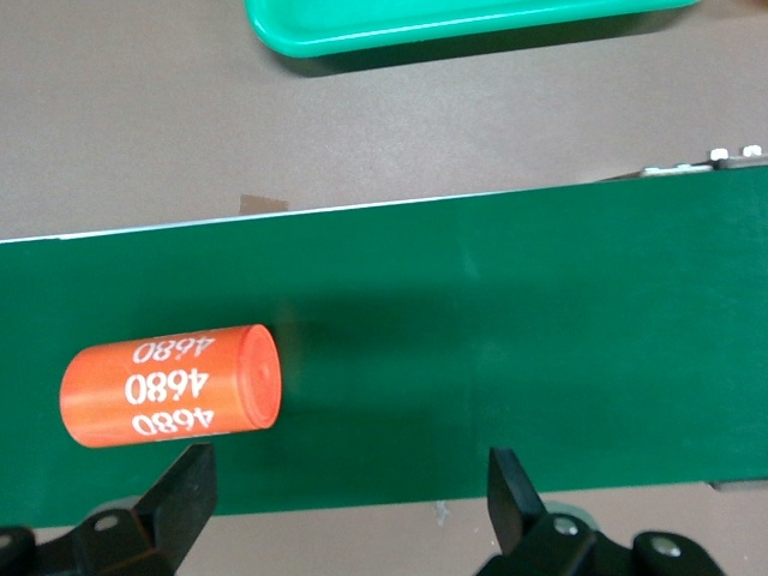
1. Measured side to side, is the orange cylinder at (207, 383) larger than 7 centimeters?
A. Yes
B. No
B.
